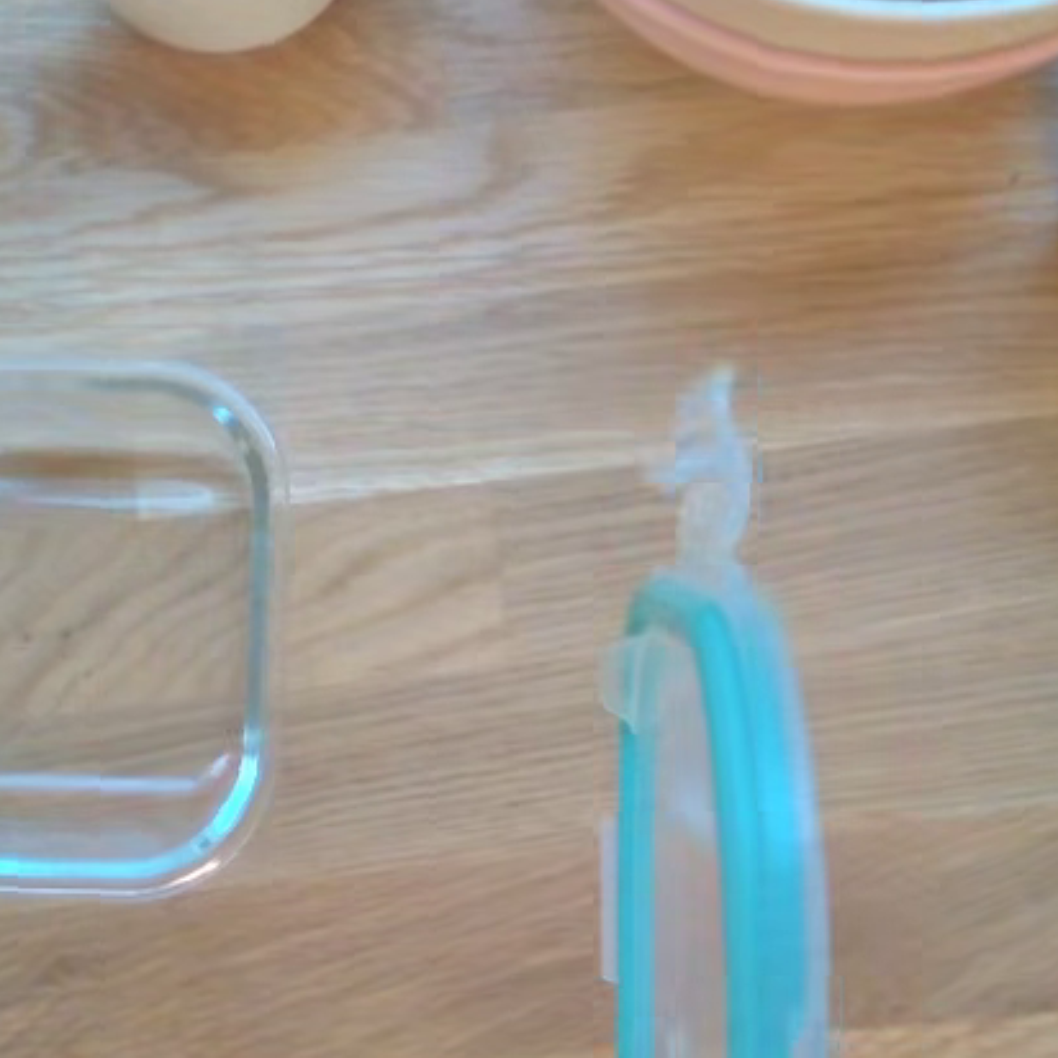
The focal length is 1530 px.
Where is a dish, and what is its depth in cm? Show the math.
Position in the image: (16, 620)
Edge pixels: (3, 893), (32, 365)
Size in the image = sqrt((32 - 3)^2 + (893 - 365)^2) = 529 px
Real size ≈ 14.6 cm
Distance from the camera = focal length * real size / size in the image = 1530 * 14.6 / 529 = 42.2 cm
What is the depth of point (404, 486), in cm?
43.1
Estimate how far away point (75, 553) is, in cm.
43.6
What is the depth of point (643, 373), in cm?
43.0
